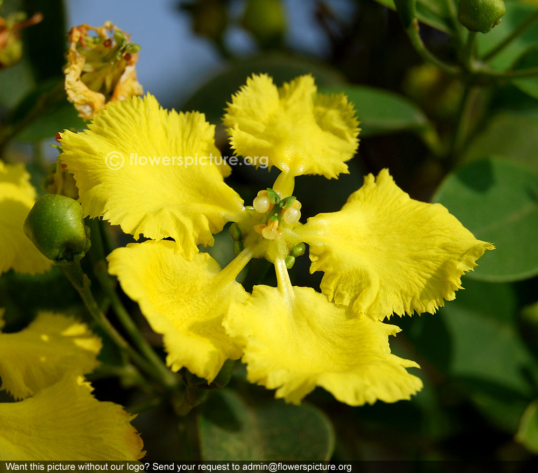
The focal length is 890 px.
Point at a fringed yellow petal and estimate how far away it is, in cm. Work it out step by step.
Pixel: (317, 348)
Opposite edges: (227, 315), (420, 386)
Apparent size = √((420 - 227)² + (386 - 315)²) = 206 px
Real size ≈ 1.4 cm
Depth = focal length · real size / apparent size = 890 · 1.4 / 206 = 6.0 cm
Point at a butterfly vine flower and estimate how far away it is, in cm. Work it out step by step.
Pixel: (341, 242)
Opposite edges: (63, 133), (434, 310)
Apparent size = √((434 - 63)² + (310 - 133)²) = 411 px
Real size ≈ 3.0 cm
Depth = focal length · real size / apparent size = 890 · 3.0 / 411 = 6.5 cm
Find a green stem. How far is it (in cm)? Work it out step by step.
Pixel: (122, 309)
Opposite edges: (88, 222), (167, 387)
Apparent size = √((167 - 88)² + (387 - 222)²) = 183 px
Real size ≈ 1.5 cm
Depth = focal length · real size / apparent size = 890 · 1.5 / 183 = 7.3 cm
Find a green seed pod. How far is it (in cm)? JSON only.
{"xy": [58, 228], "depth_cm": 5.9}
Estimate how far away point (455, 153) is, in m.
0.095
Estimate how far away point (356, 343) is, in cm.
6.2
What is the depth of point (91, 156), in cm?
6.3
